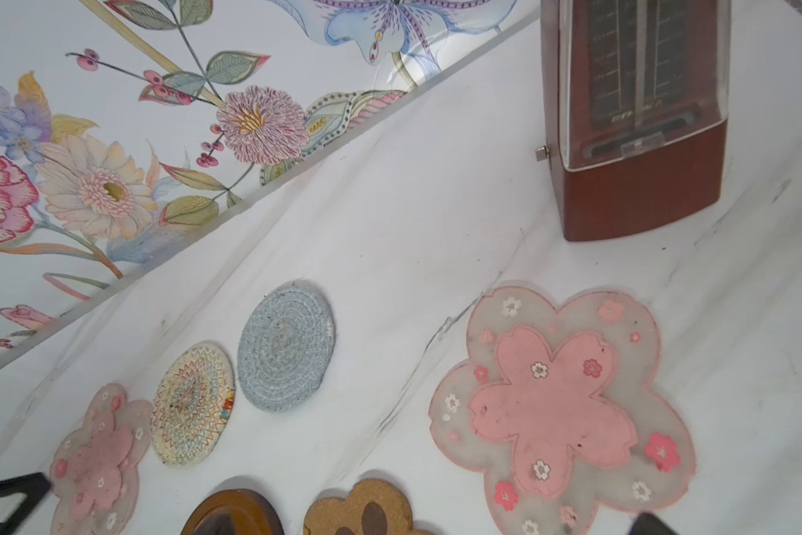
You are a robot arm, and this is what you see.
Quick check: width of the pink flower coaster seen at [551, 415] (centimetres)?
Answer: Side to side, the width of the pink flower coaster seen at [551, 415] is about 14.0 cm.
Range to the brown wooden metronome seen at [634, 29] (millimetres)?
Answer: The brown wooden metronome seen at [634, 29] sits 169 mm from the camera.
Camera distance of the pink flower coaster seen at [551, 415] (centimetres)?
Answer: Along the camera's viewing axis, the pink flower coaster seen at [551, 415] is 24.6 cm out.
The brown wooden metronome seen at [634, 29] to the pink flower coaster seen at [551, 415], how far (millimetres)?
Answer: The Euclidean distance from the brown wooden metronome seen at [634, 29] to the pink flower coaster seen at [551, 415] measures 189 mm.
